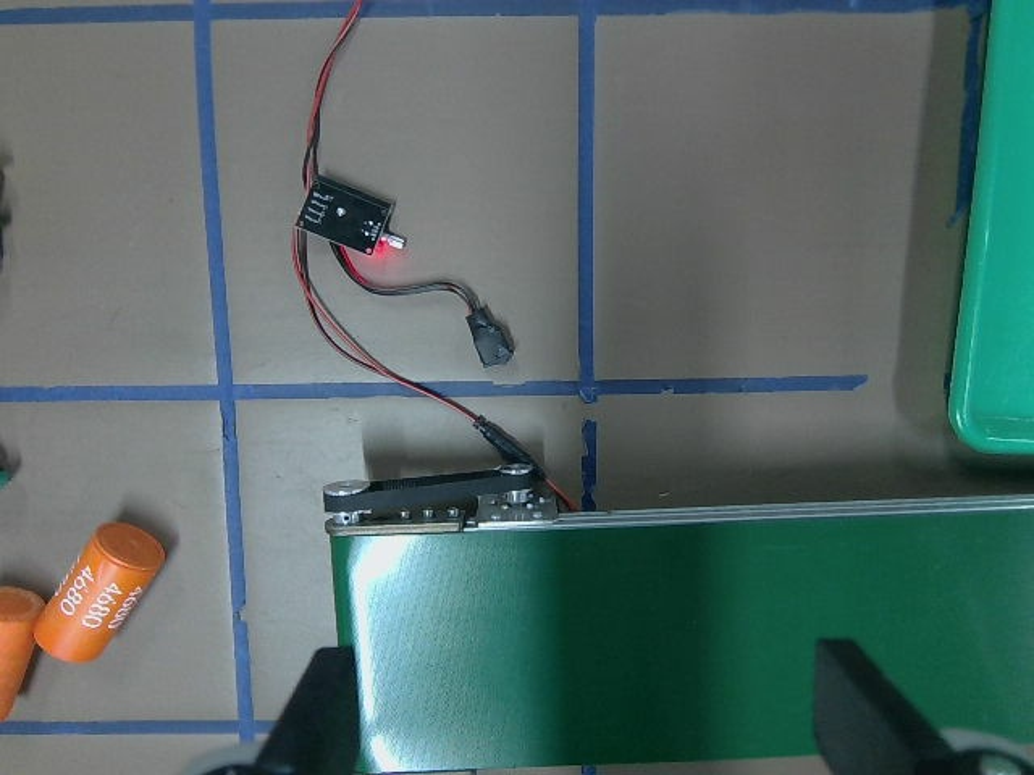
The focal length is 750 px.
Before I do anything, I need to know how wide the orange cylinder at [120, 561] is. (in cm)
4.4 cm
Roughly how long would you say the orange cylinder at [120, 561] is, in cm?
9.3 cm
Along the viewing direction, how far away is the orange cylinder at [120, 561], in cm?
46.9 cm
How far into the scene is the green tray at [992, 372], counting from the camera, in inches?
19.5 in
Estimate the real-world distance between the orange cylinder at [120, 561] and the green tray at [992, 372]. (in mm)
576 mm
